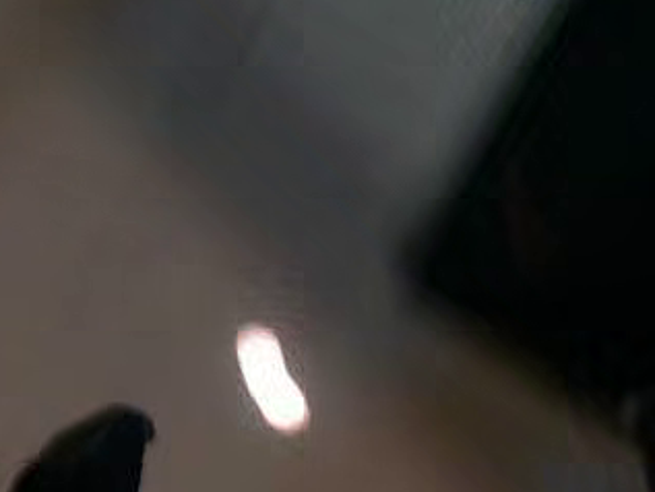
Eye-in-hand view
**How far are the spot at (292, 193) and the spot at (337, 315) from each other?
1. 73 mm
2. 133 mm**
2.

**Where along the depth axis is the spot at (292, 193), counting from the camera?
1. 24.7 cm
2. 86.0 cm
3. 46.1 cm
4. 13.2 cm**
2.

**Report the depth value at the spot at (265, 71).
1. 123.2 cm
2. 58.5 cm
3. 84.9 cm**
3.

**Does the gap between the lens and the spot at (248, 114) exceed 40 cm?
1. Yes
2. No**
1.

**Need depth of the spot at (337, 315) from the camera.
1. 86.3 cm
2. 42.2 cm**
1.

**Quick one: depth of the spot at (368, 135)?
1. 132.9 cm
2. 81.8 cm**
2.

